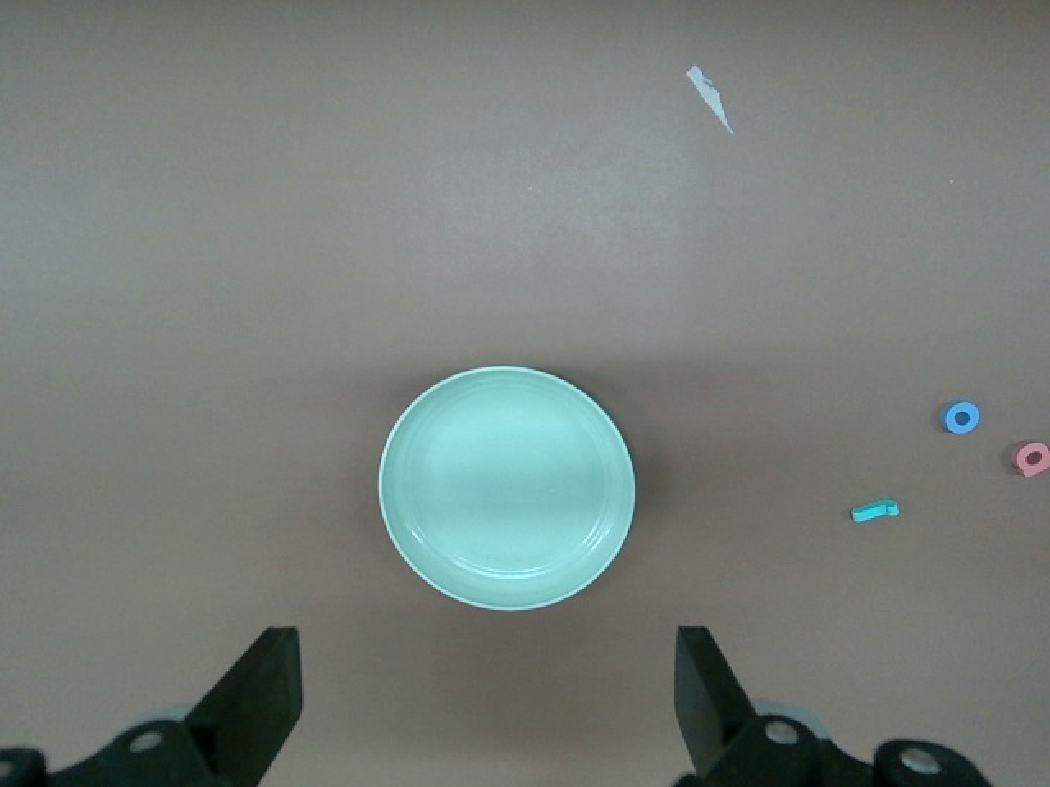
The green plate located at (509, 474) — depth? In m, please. ~0.51 m.
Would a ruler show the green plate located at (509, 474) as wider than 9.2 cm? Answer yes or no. Yes.
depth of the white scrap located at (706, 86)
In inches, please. ~18 in.
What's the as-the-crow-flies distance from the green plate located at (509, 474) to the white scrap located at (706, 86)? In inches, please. ~13 in.
